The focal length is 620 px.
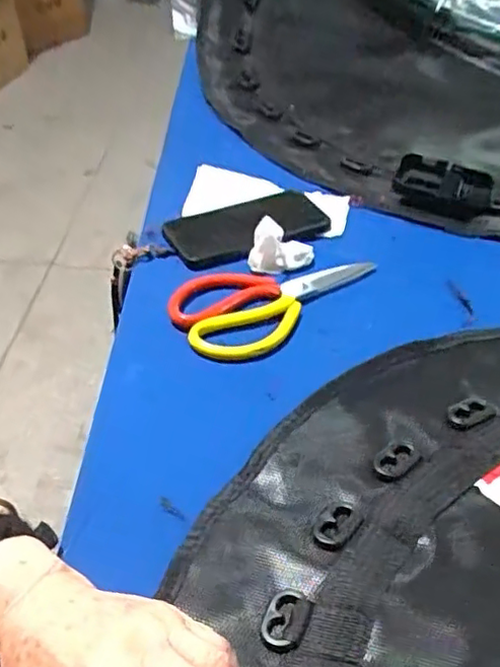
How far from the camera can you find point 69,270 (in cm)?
196.8

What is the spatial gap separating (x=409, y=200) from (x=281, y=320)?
273 millimetres

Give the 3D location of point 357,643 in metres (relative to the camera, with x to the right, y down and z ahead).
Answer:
(0.065, 0.183, 0.339)

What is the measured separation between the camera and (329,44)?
1.065 m

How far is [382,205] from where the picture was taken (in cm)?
76.5

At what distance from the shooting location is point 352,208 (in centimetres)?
73.0

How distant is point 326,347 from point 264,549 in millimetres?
283

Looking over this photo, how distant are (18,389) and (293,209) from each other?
1.166 metres

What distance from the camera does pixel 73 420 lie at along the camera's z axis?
1524 millimetres

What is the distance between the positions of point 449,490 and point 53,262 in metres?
1.759

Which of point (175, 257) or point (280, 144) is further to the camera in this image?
point (280, 144)

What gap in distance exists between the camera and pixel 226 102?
0.955m

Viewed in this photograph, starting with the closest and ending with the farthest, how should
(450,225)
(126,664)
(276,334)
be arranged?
1. (126,664)
2. (276,334)
3. (450,225)

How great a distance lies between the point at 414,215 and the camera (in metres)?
0.737

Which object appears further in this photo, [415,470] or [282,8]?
[282,8]

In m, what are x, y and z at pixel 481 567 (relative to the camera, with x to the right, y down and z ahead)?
(0.153, 0.153, 0.385)

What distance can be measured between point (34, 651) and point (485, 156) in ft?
2.625

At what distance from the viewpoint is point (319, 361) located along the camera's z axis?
64.3 centimetres

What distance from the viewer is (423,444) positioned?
46.9 centimetres

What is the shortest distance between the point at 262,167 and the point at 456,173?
22.8 centimetres

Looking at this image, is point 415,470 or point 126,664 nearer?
point 126,664

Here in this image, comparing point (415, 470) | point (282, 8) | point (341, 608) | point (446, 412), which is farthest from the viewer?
point (282, 8)

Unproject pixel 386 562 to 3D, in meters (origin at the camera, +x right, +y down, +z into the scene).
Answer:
(0.090, 0.148, 0.382)
